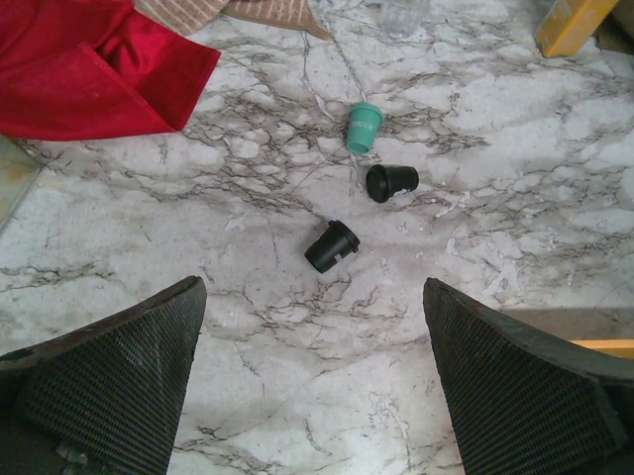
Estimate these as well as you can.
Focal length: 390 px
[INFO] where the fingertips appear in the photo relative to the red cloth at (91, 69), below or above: below
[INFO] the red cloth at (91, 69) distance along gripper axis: 26.3 cm
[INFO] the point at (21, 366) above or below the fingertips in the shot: below
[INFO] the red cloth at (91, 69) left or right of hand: left
